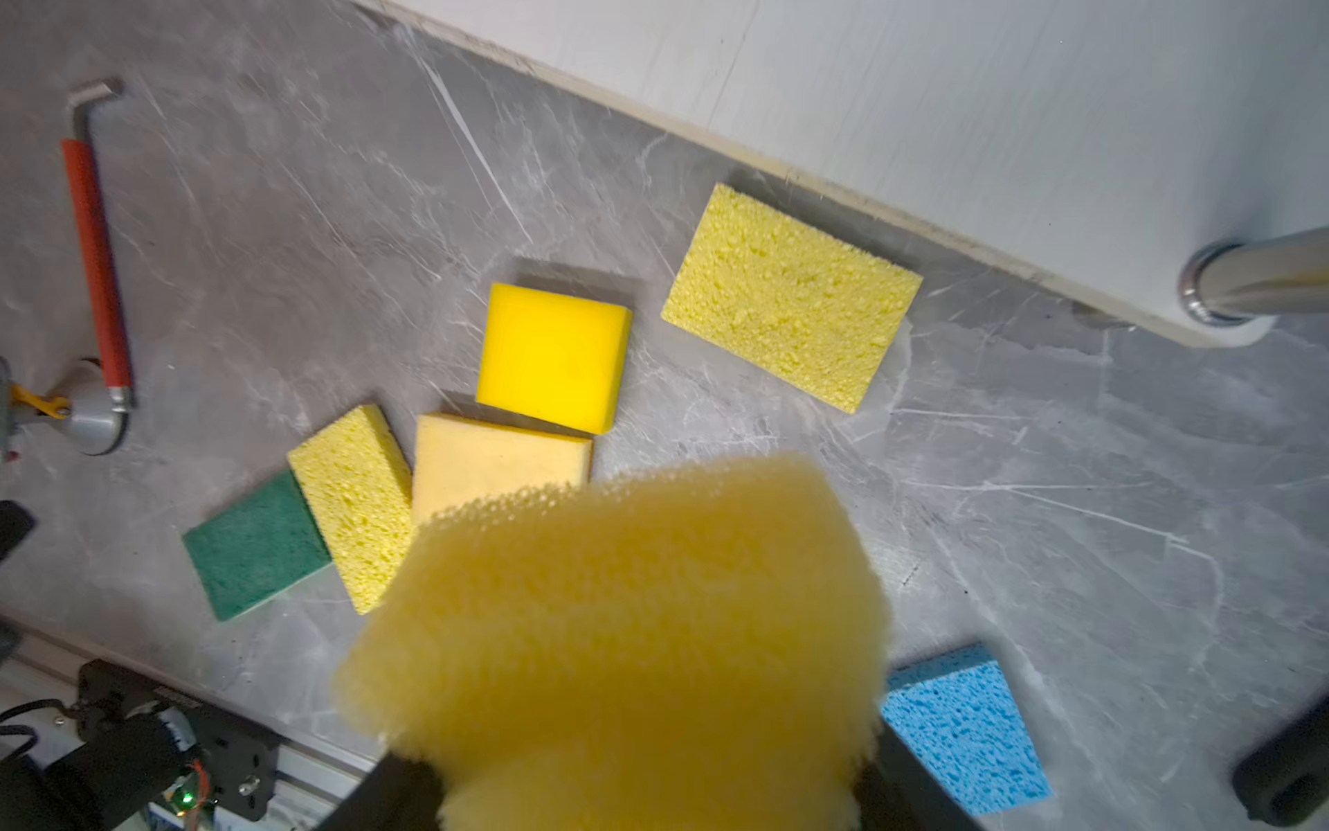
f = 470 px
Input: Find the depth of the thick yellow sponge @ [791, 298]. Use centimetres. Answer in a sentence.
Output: From where the picture was taken, the thick yellow sponge @ [791, 298] is about 26.3 cm away.
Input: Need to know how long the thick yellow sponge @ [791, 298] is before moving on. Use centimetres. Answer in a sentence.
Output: Measured along its longest side, the thick yellow sponge @ [791, 298] is about 12.2 cm.
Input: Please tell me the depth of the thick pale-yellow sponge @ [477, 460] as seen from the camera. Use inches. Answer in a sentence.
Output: From the lens, the thick pale-yellow sponge @ [477, 460] is about 11.9 in away.
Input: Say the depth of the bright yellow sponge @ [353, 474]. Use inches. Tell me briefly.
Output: The depth of the bright yellow sponge @ [353, 474] is 12.8 in.
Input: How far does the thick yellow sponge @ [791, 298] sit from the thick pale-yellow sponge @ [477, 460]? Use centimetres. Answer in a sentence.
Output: A straight line from the thick pale-yellow sponge @ [477, 460] to the thick yellow sponge @ [791, 298] would be 21.5 cm long.
